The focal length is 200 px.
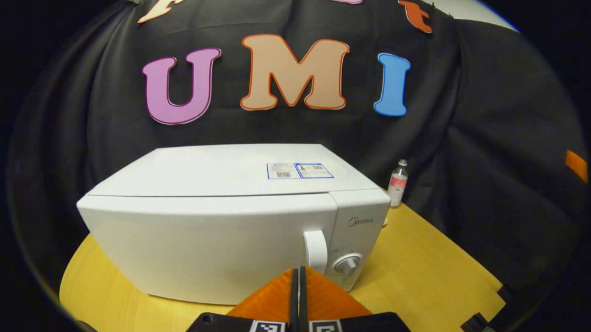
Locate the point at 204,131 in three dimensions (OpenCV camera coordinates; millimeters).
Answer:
(-293, -131, 573)

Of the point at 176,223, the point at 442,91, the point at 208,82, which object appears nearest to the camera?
the point at 176,223

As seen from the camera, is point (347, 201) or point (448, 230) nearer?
point (347, 201)

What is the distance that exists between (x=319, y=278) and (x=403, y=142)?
72.3cm

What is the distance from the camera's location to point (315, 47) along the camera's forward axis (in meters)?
0.52

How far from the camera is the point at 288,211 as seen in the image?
178 mm

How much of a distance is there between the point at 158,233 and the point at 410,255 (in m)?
0.50

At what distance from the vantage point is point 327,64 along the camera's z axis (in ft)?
1.78

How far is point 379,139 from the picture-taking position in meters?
0.68

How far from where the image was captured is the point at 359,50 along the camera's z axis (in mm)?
538

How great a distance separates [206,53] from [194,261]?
64.5 centimetres

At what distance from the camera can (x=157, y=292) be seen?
194 millimetres

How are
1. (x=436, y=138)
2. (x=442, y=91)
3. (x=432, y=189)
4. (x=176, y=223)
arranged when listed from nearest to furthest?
(x=176, y=223)
(x=442, y=91)
(x=436, y=138)
(x=432, y=189)

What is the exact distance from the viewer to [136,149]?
0.55 m

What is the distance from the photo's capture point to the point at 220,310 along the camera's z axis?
211 millimetres

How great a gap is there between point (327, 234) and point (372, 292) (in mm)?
225

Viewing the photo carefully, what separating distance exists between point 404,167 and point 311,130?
0.34m

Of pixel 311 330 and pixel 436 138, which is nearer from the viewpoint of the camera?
pixel 311 330

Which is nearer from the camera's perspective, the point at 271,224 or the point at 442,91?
the point at 271,224

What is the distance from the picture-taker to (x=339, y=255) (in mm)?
218

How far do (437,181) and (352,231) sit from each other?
2.795 feet

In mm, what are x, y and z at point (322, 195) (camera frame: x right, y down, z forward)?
(29, 36, 203)

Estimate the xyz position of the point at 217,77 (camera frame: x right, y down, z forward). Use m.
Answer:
(-0.241, -0.319, 0.518)
